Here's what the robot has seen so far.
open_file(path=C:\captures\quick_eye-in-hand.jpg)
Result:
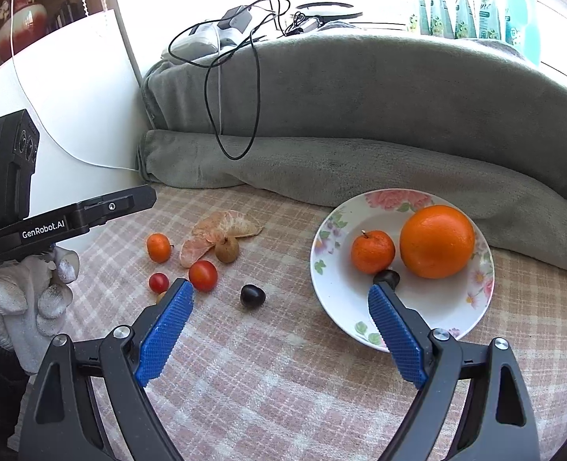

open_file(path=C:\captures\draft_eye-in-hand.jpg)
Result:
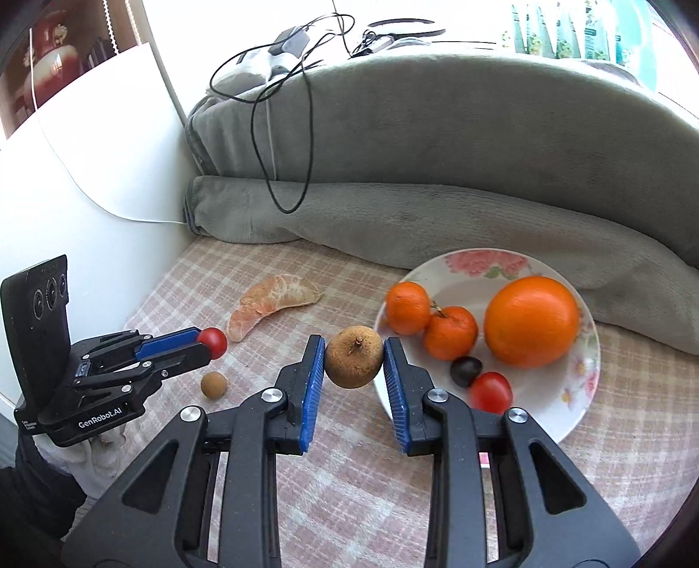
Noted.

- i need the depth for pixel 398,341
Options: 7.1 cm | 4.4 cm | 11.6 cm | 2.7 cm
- 11.6 cm
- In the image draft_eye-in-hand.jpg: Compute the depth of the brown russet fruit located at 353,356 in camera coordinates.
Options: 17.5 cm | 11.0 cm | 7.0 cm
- 11.0 cm
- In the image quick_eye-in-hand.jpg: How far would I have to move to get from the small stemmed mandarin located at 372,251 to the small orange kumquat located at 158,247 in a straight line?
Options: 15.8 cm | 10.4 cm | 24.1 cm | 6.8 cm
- 24.1 cm
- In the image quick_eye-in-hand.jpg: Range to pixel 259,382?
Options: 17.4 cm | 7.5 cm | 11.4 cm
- 17.4 cm
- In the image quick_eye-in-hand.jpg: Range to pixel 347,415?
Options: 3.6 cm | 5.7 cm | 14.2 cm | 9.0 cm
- 14.2 cm
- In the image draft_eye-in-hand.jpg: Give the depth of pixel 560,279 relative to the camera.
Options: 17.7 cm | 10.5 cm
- 17.7 cm
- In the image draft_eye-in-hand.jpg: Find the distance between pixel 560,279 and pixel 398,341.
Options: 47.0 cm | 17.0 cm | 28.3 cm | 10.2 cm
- 17.0 cm
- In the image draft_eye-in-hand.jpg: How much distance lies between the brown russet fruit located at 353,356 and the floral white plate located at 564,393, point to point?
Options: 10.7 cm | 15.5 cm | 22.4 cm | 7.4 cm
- 15.5 cm
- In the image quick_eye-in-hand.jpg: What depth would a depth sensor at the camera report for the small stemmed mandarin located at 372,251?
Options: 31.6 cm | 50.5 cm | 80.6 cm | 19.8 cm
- 19.8 cm
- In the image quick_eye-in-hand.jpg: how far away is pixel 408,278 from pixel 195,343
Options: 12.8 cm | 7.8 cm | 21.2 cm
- 21.2 cm
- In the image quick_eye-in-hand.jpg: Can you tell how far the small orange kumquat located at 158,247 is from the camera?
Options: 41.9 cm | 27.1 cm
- 27.1 cm
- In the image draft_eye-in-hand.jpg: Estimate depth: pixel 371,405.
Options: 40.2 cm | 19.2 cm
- 19.2 cm
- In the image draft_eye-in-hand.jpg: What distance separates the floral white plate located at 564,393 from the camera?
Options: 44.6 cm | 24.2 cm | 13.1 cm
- 13.1 cm
